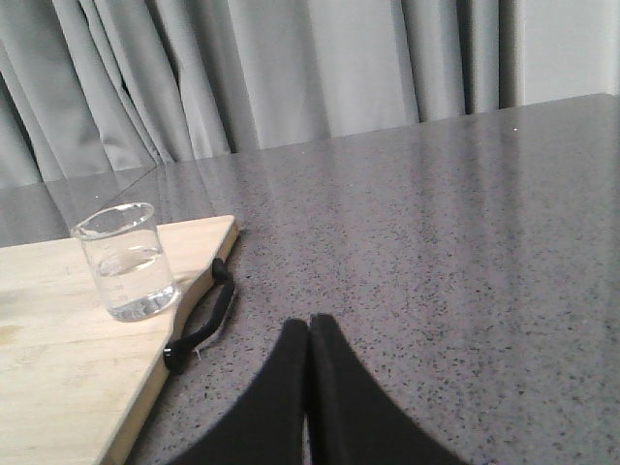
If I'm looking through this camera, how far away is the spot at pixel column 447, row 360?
235mm

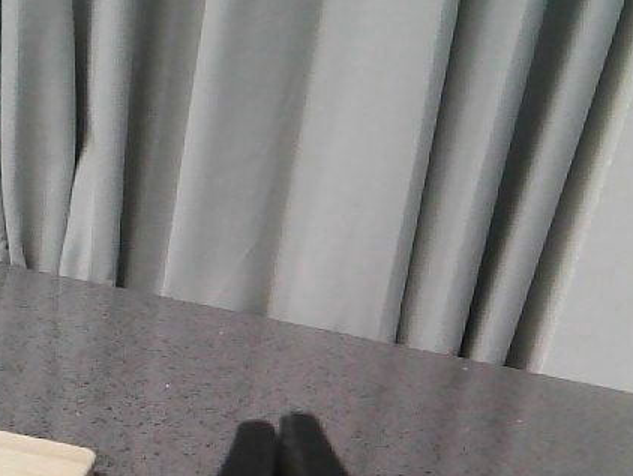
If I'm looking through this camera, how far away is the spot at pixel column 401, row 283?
733mm

